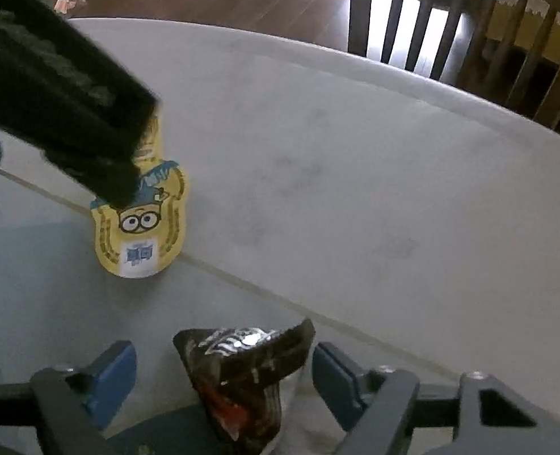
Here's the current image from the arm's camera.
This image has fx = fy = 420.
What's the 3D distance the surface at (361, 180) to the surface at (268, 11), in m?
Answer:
1.808m.
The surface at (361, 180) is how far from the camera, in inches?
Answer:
9.2in.
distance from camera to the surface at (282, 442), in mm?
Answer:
162mm.
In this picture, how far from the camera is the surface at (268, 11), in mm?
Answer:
1760mm.
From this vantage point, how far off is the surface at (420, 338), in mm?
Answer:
186mm.
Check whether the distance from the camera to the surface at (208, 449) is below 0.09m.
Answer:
No.
